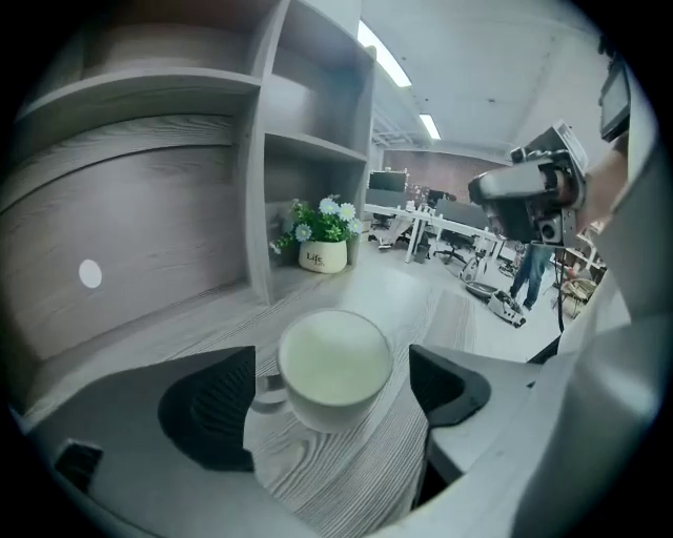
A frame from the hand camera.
### What's the depth to the flower pot at x=322, y=252? Measure in centimeters. Tell me briefly.
37.8 cm, roughly.

### Identify the one closer to the camera: pixel x=355, y=198 or the cup at x=334, y=366. Tell me briefly.
Pretty sure it's the cup at x=334, y=366.

### distance from camera to pixel x=348, y=345? Measure in centimeters. Tell me briefly.
11.3 cm or so.

### what depth is pixel x=391, y=180 at
Measure in centimeters. Tell me briefly.
Its depth is about 228.4 cm.

